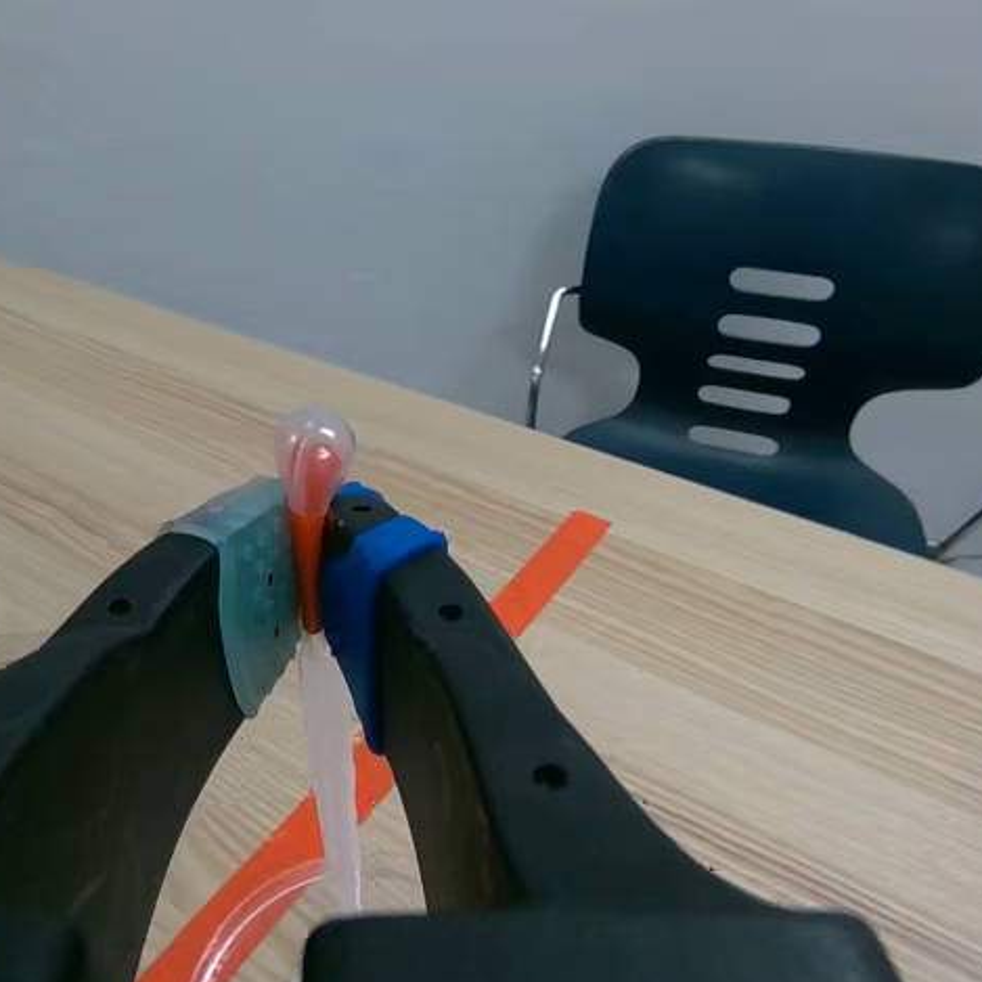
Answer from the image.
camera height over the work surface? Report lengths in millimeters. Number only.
229
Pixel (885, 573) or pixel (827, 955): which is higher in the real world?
pixel (827, 955)
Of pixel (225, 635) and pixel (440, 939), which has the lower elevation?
pixel (225, 635)
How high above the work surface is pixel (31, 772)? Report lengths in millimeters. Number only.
172
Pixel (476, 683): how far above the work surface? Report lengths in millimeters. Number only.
172
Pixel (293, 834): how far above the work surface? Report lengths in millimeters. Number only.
0
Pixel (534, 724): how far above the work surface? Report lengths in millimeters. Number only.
173
